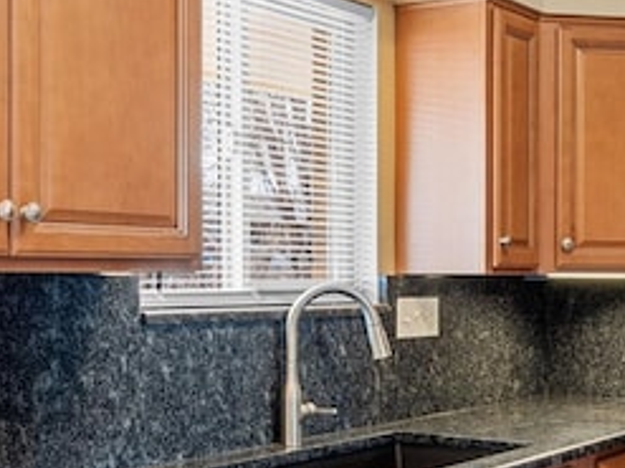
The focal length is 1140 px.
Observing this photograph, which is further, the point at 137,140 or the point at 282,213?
the point at 282,213

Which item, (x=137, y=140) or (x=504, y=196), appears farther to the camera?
(x=504, y=196)

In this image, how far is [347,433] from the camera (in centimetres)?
274

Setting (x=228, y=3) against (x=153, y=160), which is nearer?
(x=153, y=160)

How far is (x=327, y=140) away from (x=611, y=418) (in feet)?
3.50

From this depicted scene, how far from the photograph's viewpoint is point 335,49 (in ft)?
9.61

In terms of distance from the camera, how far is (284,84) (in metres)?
2.77

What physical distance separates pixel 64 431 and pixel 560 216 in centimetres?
152

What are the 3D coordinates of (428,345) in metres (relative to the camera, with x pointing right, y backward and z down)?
(0.32, -3.10, 0.31)

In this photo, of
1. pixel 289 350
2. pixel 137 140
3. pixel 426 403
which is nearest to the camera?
pixel 137 140

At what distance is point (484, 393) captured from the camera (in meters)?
3.29

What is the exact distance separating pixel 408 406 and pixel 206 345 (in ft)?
2.50

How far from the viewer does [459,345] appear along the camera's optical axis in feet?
10.5

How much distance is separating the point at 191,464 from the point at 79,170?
31.6 inches

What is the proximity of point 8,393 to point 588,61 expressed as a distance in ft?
6.02

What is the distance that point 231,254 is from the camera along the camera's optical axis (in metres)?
2.62

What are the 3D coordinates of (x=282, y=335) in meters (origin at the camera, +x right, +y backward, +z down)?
(-0.07, -2.64, 0.24)

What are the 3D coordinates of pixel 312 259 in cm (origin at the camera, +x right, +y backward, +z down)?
(0, -285, 6)

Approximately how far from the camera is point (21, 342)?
6.89 ft

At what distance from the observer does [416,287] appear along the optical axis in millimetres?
3090

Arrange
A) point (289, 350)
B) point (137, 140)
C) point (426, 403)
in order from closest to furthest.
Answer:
point (137, 140) < point (289, 350) < point (426, 403)

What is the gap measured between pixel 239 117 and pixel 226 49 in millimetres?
156

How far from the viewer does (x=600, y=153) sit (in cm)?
310
